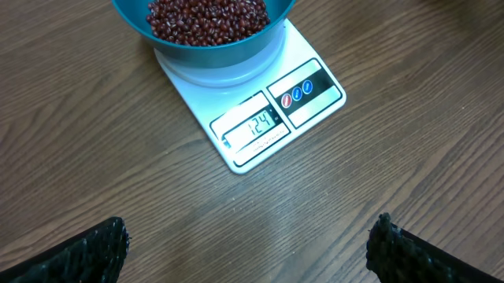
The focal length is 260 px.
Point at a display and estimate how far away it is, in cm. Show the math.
Position in the image: (257, 125)
Edges: (229, 144), (271, 116)
Size in the image = √((271 − 229)² + (144 − 116)²) = 50 px
True size ≈ 5.3 cm
Depth = focal length × true size / size in the image = 260 × 5.3 / 50 = 27.6 cm
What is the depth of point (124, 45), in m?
0.31
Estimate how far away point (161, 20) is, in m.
0.26
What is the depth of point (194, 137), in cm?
28.1
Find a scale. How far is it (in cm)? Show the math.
Position in the image: (257, 101)
Edges: (194, 115), (306, 41)
Size in the image = √((306 − 194)² + (115 − 41)²) = 134 px
True size ≈ 15.1 cm
Depth = focal length × true size / size in the image = 260 × 15.1 / 134 = 29.3 cm
